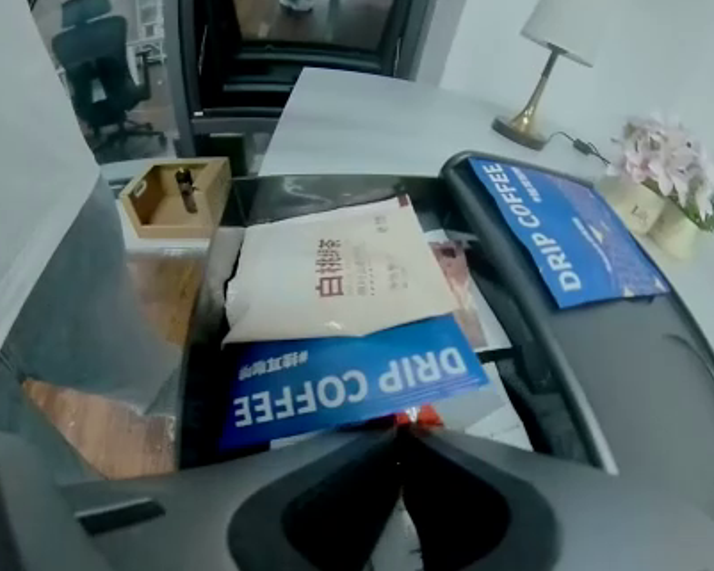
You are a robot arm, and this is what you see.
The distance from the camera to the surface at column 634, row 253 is 0.115 m.
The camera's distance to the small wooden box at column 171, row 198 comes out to 1.162 m.
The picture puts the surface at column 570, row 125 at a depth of 0.769 m.
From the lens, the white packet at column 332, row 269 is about 0.118 m away.
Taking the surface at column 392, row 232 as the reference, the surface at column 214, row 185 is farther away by 0.851 m.
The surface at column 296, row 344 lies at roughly 0.104 m from the camera.
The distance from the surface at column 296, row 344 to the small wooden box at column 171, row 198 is 1.440 m.
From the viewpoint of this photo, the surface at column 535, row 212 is 0.114 m away.
